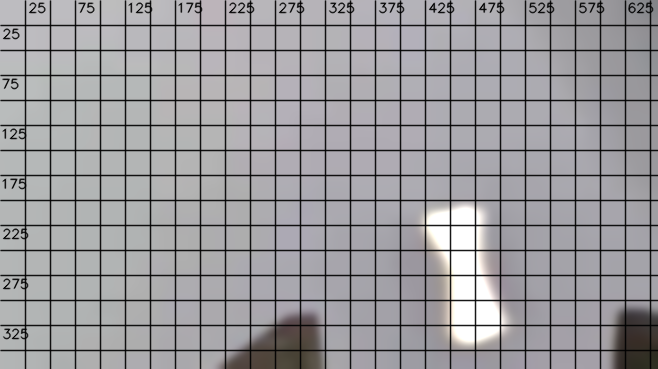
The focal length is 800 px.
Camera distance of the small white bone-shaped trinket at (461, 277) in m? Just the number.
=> 0.151
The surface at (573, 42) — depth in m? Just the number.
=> 0.152
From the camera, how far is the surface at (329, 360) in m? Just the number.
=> 0.151
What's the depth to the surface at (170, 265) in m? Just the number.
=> 0.152
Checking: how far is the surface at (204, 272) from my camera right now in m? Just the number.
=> 0.152
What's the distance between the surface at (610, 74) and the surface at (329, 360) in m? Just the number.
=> 0.078
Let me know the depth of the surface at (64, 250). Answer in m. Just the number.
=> 0.153
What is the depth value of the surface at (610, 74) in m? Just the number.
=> 0.152
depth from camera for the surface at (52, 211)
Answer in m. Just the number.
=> 0.153
